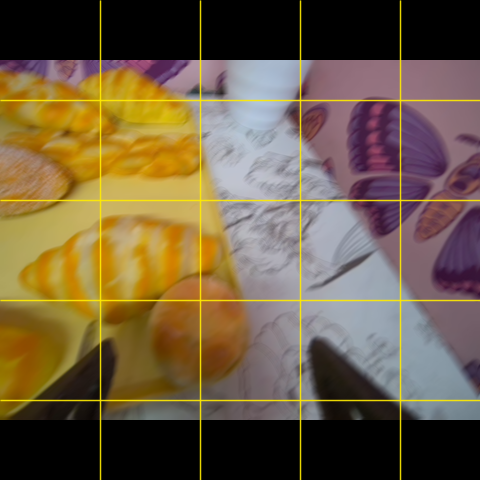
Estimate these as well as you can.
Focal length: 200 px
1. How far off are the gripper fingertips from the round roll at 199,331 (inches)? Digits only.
1.3
